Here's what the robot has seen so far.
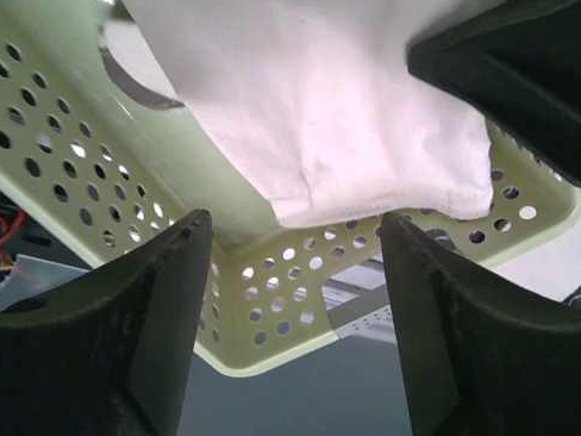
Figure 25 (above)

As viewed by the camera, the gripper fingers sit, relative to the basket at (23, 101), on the right.
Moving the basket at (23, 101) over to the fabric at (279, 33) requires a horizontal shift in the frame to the right.
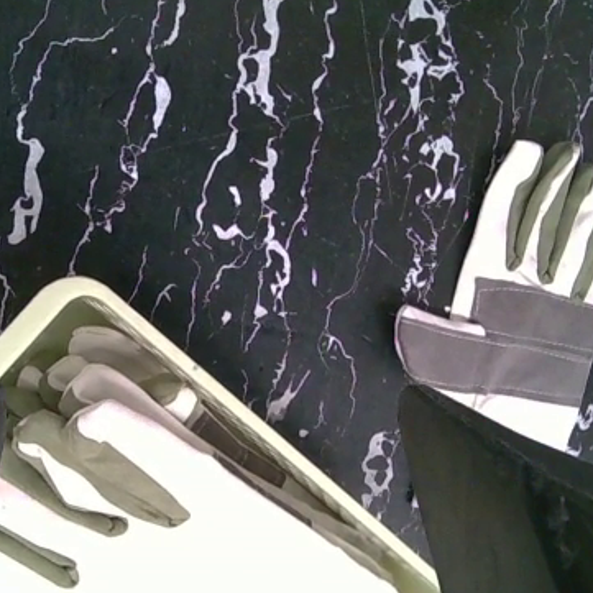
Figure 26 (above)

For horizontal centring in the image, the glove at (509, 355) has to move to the left.
